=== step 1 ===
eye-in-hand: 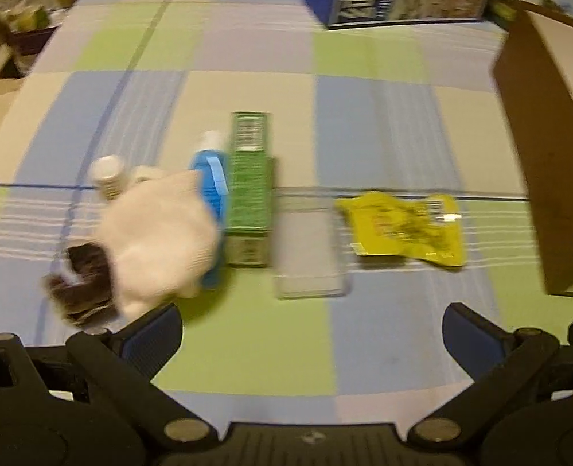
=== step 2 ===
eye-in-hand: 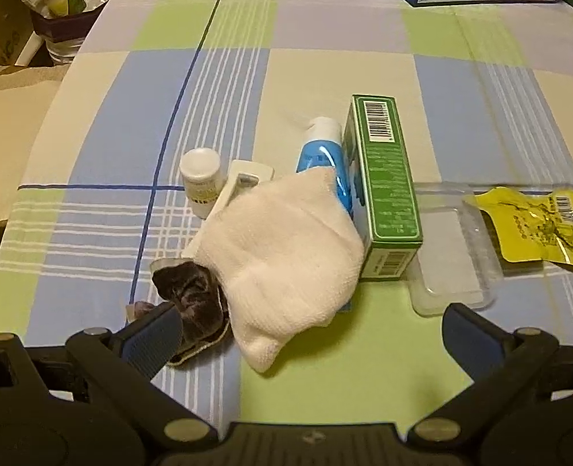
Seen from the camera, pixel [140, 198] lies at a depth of 30.5 centimeters.
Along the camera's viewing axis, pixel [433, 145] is 33.5 centimeters out.
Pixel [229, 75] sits 37.4 centimeters from the camera.
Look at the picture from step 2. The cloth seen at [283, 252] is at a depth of 22.1 centimeters.
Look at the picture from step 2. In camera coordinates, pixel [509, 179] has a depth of 31.9 centimeters.
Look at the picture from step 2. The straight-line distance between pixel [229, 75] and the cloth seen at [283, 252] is 22.3 centimeters.
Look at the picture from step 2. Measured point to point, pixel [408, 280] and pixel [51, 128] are 32.7 centimeters apart.
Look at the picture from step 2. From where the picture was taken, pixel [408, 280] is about 27.4 centimeters away.
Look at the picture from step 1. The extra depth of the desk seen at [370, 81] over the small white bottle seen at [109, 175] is 15.2 centimeters.
